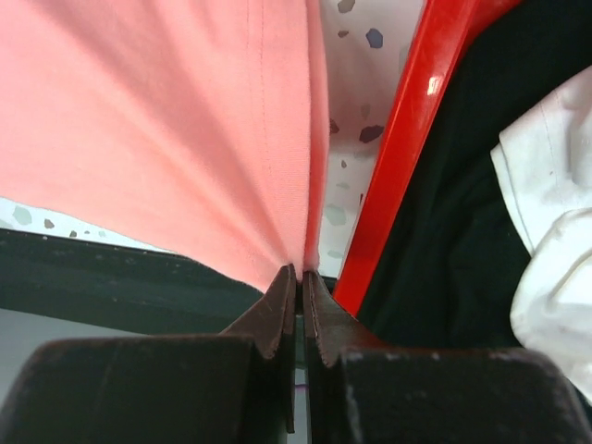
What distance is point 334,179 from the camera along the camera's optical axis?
22.7 cm

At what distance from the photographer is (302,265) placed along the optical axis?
0.138 metres

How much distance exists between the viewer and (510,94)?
16.3 centimetres

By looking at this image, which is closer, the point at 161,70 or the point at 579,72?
the point at 579,72

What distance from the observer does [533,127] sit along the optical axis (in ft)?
0.528

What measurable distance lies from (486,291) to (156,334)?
0.299m

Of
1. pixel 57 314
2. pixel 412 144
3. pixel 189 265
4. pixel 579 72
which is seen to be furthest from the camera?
pixel 57 314

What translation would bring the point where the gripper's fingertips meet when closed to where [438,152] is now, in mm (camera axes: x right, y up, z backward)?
(64, 53, -19)

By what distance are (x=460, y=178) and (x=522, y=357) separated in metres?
0.171

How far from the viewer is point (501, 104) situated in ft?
0.544

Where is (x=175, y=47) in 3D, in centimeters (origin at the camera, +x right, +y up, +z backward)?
(-6.4, 9.0, -18.1)

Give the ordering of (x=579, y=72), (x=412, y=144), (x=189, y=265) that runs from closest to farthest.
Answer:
1. (x=412, y=144)
2. (x=579, y=72)
3. (x=189, y=265)

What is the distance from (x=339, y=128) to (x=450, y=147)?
6.2 cm

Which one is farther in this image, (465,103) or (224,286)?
(224,286)

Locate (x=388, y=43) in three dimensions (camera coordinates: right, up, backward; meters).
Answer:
(0.041, 0.090, -0.177)

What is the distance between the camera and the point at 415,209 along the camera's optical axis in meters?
0.188

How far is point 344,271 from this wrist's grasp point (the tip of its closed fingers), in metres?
0.030

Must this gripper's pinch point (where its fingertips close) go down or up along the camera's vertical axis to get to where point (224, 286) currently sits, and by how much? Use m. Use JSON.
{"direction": "down", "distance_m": 0.031}

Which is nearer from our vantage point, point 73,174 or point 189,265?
point 73,174

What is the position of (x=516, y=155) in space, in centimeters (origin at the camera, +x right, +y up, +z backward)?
(10.0, 3.4, -17.0)

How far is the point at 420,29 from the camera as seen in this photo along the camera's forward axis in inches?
4.20

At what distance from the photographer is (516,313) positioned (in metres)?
0.222

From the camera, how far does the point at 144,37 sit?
0.181 m

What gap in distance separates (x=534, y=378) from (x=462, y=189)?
17.4 cm

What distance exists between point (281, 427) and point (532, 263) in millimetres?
188

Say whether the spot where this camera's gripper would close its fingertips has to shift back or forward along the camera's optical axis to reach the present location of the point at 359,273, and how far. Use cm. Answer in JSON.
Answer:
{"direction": "forward", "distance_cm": 2.0}

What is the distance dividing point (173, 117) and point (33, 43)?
8.2cm
